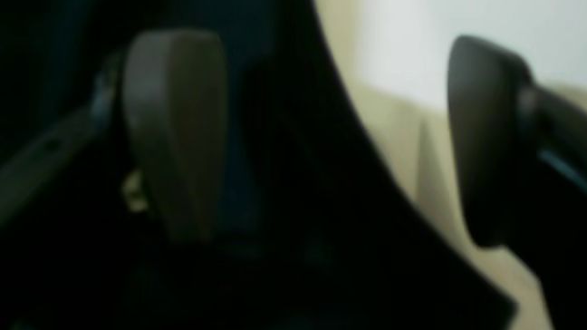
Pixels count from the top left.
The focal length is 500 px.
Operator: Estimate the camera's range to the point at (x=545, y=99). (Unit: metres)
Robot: 0.082
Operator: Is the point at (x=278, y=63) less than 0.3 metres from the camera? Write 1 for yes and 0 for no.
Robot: 1
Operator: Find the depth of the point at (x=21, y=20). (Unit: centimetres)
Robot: 13.3
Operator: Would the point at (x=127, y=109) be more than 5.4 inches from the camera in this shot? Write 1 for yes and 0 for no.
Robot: 0
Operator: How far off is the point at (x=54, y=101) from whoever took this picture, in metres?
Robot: 0.133
